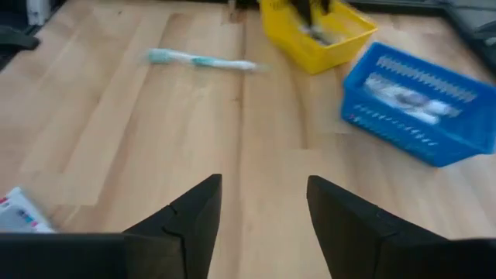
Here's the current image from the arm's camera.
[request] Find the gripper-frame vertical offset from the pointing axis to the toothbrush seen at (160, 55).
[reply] up: 43 mm
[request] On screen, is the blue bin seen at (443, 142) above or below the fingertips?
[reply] above
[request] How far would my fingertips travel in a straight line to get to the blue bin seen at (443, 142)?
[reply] ~238 mm
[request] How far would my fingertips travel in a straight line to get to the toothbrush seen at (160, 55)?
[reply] ~316 mm
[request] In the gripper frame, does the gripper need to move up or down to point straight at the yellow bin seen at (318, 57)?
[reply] up
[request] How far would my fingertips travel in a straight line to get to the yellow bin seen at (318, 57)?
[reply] ~272 mm
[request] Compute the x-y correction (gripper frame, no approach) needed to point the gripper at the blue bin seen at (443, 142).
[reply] right: 189 mm / down: 36 mm
